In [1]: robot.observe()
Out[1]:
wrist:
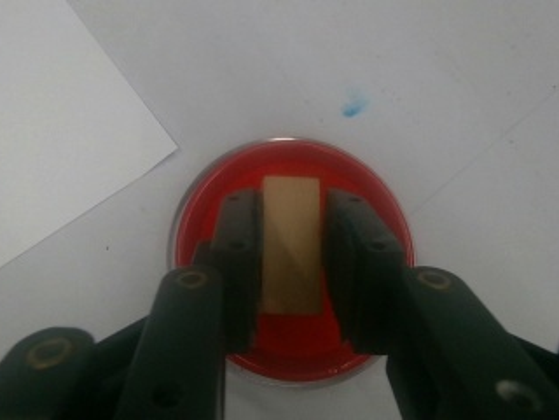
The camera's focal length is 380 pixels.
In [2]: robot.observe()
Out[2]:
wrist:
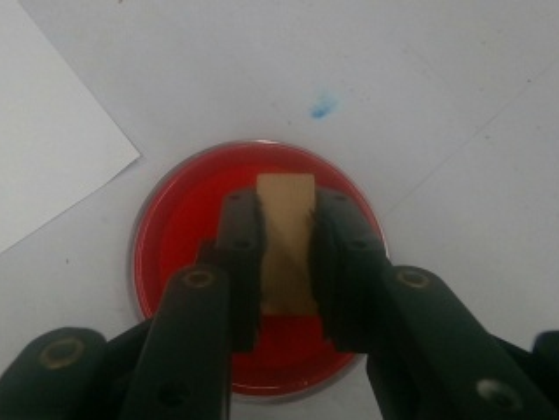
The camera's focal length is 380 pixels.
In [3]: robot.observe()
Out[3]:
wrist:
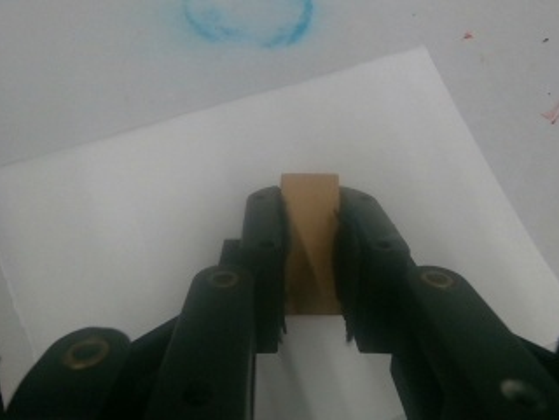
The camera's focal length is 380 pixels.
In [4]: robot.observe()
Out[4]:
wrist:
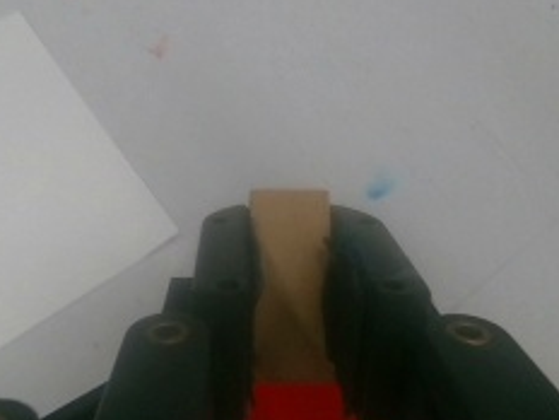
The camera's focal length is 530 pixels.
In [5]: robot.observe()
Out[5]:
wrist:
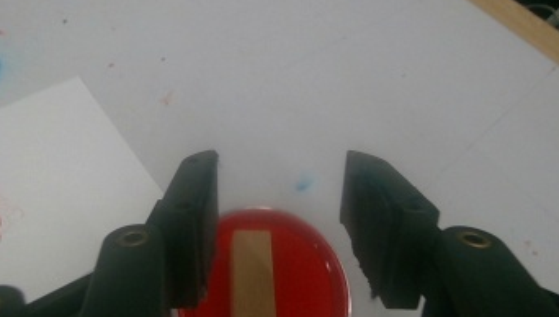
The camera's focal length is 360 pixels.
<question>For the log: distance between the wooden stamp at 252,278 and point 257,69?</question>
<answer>0.152 m</answer>
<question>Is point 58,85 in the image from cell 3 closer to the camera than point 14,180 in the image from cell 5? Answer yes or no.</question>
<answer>yes</answer>
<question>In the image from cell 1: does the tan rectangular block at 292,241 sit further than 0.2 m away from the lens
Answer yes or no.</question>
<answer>no</answer>
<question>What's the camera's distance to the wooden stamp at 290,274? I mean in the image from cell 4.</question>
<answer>0.101 m</answer>
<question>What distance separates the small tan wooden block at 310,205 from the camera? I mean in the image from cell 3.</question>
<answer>0.096 m</answer>
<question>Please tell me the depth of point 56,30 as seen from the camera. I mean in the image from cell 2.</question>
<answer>0.141 m</answer>
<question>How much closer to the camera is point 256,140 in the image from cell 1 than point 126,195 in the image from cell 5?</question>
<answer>0.031 m</answer>
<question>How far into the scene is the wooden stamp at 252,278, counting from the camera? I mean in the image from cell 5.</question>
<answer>0.129 m</answer>
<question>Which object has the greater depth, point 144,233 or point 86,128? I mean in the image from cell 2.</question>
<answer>point 86,128</answer>
